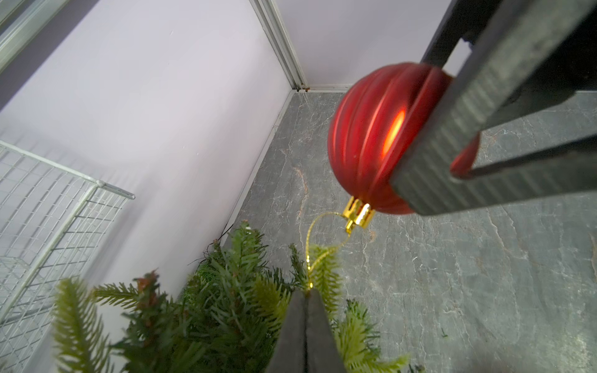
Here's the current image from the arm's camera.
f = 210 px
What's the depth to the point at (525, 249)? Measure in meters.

approximately 0.29 m

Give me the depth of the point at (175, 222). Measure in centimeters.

approximately 42 cm

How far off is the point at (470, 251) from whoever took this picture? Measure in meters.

approximately 0.31 m

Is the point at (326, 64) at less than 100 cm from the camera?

yes

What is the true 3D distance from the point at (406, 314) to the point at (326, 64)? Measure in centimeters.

approximately 53 cm

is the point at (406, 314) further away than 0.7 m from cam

no

